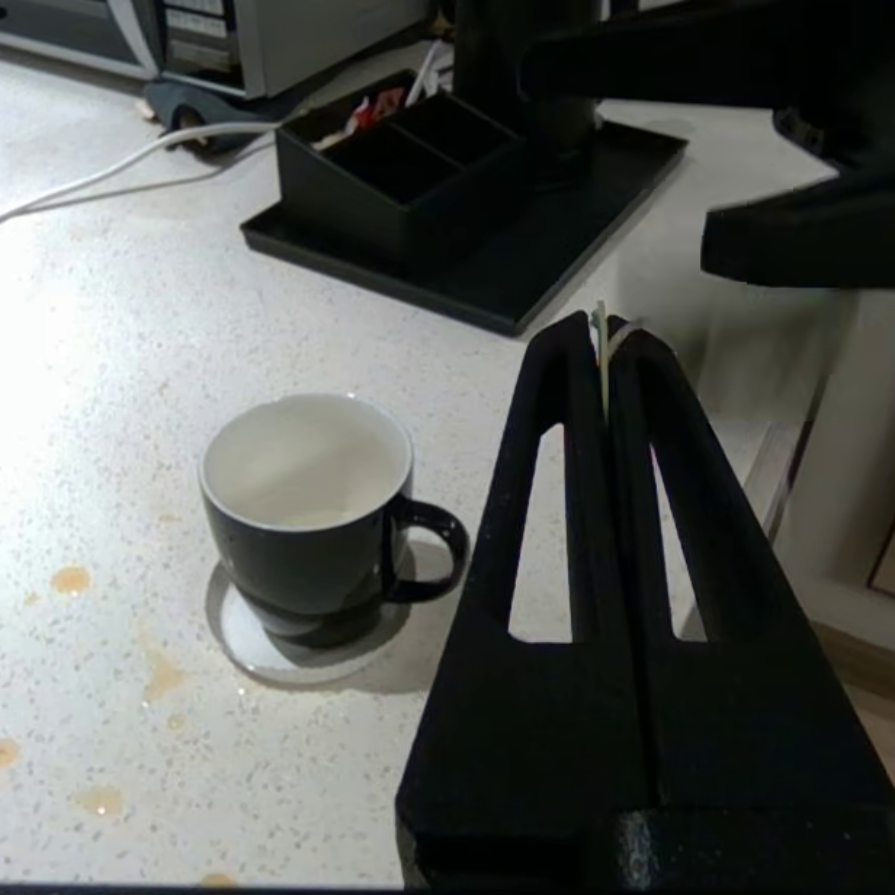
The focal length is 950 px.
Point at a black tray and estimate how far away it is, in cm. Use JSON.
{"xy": [497, 286], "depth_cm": 69.0}
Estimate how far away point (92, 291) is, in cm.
66.3
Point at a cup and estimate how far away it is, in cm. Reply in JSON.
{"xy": [304, 468], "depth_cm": 41.7}
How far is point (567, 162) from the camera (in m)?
0.812
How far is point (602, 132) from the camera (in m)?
0.909
